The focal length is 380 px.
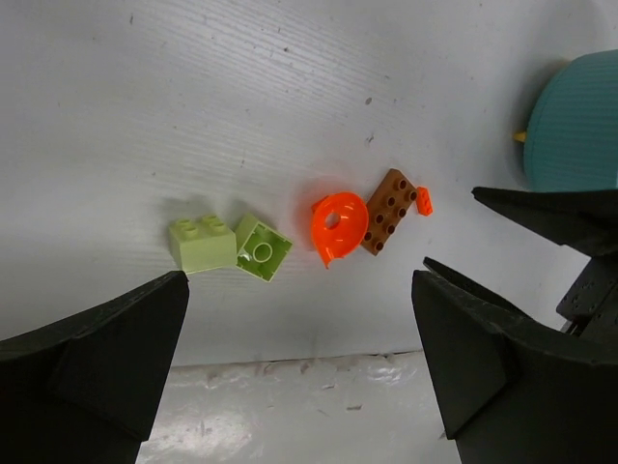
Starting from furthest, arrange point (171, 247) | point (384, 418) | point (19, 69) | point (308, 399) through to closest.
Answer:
point (384, 418)
point (308, 399)
point (171, 247)
point (19, 69)

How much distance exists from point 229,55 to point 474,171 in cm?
24.2

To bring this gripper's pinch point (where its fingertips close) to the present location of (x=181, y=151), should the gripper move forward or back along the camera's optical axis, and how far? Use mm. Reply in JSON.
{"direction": "forward", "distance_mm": 65}

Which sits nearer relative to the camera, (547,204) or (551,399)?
(551,399)

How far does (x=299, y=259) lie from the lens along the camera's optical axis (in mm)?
278

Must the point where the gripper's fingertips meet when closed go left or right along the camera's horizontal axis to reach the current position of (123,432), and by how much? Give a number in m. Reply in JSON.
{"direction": "left", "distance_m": 0.046}

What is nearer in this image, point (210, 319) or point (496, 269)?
point (210, 319)

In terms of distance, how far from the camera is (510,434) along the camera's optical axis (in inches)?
3.07

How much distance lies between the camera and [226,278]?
25.3 cm

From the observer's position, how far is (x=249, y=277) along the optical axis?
0.262 m

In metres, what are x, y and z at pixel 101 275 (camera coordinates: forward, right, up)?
(0.213, -0.119, -0.022)

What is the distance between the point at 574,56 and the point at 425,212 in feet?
0.762

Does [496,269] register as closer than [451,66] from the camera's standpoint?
No

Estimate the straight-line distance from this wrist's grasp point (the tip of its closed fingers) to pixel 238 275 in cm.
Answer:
11.7

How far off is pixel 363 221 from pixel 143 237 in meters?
0.147

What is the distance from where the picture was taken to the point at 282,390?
30.6 cm

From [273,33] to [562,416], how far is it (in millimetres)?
226

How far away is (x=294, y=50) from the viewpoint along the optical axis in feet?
0.752

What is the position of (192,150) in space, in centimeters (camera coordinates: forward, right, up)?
(21.7, -6.9, 5.0)

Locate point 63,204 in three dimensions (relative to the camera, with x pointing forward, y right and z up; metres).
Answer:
(0.193, -0.128, 0.017)

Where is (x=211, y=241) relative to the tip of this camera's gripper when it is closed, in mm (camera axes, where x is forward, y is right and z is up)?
(58, -49, 14)

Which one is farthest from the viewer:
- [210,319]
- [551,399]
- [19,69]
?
[210,319]

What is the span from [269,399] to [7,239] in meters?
0.210

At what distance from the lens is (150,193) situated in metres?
0.213

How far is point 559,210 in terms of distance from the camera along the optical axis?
0.627 feet

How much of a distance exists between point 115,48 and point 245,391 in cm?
23.9

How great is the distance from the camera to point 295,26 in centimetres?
22.5
